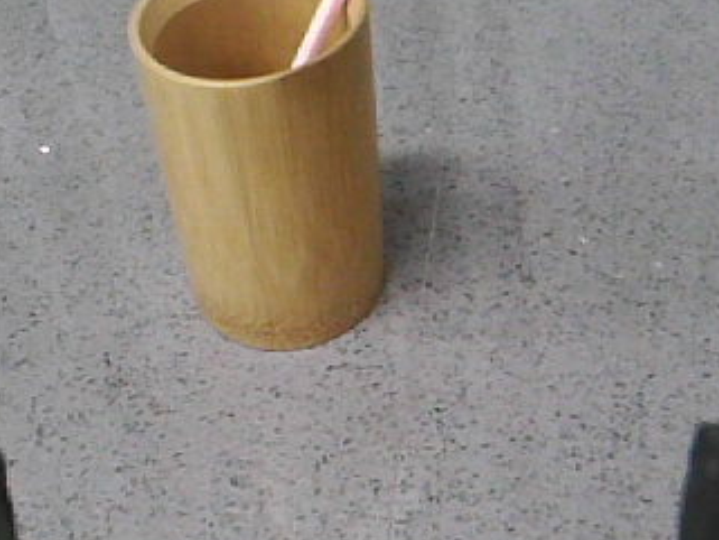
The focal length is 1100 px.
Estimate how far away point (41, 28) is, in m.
0.605
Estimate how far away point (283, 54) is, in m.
0.415
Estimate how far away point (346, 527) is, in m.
0.368
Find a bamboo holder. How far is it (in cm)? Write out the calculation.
Location: (265, 142)
Edges: (164, 175), (375, 124)
Span in the image = sqrt((375 - 164)**2 + (175 - 124)**2) = 217 px
Actual span ~ 7.5 cm
Depth = focal length * actual span / span in the image = 1100 * 7.5 / 217 = 38.0 cm
